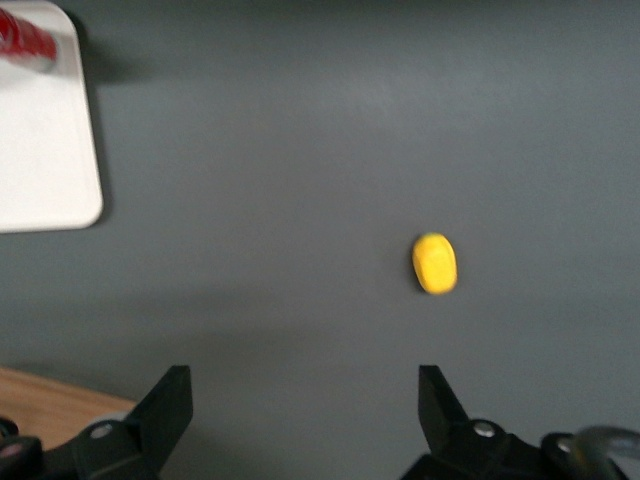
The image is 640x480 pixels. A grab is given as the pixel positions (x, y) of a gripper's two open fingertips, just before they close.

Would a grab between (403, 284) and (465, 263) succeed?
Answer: Yes

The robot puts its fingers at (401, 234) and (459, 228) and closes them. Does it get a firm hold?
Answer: No

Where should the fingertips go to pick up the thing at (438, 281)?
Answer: [[405, 268], [457, 254]]

